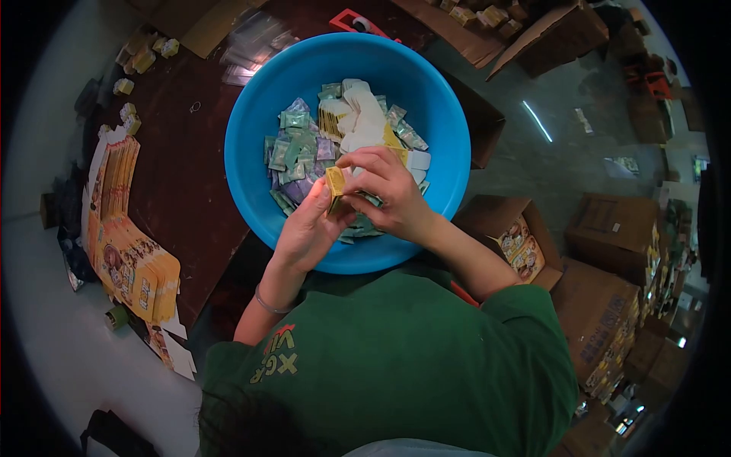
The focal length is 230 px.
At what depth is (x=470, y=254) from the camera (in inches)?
11.93

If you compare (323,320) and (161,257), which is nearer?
(323,320)

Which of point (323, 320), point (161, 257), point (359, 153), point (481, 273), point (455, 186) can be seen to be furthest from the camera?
point (161, 257)

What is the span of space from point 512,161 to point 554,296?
821 mm

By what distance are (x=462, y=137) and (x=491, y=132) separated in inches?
15.59

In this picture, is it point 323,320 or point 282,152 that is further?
point 282,152

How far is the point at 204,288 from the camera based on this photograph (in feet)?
1.489

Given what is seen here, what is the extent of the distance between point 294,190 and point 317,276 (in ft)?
0.537

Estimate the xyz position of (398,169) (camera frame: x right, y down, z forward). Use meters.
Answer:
(0.046, -0.065, 0.272)

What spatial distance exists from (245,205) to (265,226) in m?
0.046

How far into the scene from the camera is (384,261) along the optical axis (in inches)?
14.52

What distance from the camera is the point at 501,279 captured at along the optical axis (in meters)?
0.316

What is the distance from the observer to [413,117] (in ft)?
1.333

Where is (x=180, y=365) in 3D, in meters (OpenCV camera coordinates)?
(-0.566, 0.448, 0.468)

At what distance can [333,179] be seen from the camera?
0.297 metres

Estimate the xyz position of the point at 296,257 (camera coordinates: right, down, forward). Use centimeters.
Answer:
(-8.0, 4.4, 29.0)

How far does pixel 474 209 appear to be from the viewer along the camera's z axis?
93.5cm

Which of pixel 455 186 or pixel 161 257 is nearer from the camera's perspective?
pixel 455 186

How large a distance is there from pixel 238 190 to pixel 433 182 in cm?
32.5

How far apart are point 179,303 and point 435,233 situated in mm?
630

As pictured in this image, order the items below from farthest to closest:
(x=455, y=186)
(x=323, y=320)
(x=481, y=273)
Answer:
(x=455, y=186)
(x=481, y=273)
(x=323, y=320)

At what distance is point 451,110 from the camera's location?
32.8 centimetres

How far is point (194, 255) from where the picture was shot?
1.453 ft
